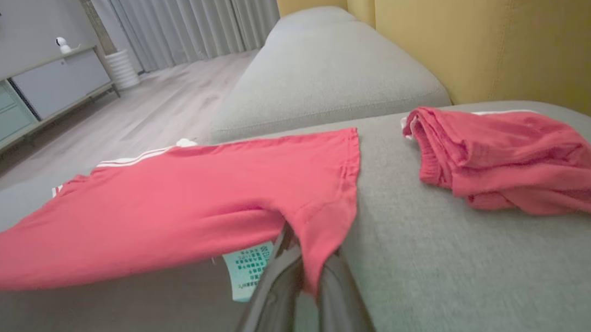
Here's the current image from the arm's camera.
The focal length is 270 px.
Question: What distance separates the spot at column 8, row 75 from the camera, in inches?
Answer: 71.1 in.

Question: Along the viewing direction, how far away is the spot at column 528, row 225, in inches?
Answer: The camera is 7.6 in from the spot at column 528, row 225.

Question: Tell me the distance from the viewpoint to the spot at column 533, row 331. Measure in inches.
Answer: It's about 5.4 in away.

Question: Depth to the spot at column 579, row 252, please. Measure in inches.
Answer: That's 6.7 in.

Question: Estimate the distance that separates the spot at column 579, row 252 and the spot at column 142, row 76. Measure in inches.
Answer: ~169.8 in

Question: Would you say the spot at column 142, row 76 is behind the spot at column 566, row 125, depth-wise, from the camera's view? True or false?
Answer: true

